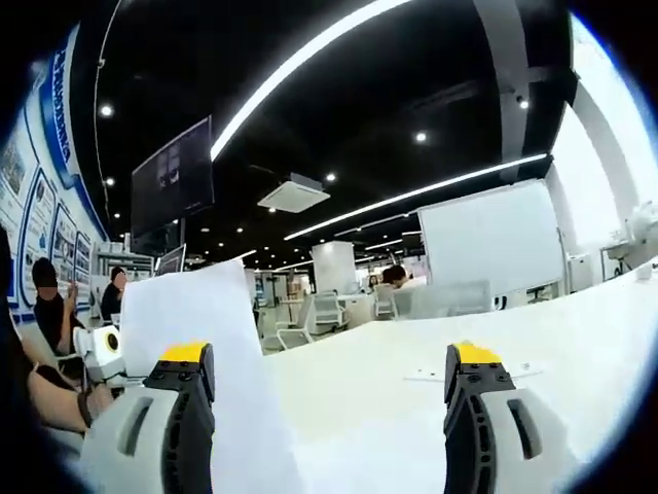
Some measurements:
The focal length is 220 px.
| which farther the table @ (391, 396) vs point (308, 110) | Point (308, 110). |
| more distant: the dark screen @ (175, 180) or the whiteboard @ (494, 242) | The whiteboard. |
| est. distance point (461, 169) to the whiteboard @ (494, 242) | 11.0 ft. |
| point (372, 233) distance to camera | 18.1 ft. |
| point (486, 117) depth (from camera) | 6.7 ft. |
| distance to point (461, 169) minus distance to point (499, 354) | 10.2 ft. |
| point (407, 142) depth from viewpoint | 9.4 ft. |
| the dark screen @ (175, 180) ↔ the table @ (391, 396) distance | 3.1 ft. |
